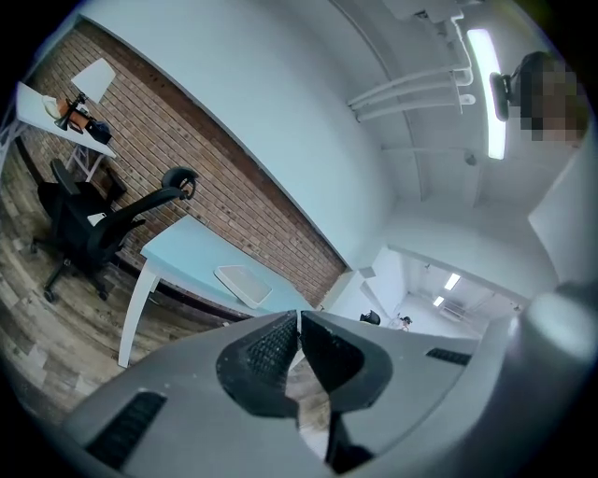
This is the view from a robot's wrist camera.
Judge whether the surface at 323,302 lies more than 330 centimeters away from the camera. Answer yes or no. No.
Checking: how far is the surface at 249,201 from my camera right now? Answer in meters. About 1.246 meters.
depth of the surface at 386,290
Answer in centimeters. The camera is 365.9 centimeters from the surface at 386,290.
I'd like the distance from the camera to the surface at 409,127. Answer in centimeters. The depth is 129.9 centimeters.
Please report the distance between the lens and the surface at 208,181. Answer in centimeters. 101.0 centimeters, roughly.
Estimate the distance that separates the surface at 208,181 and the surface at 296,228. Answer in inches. It comes to 39.4 inches.
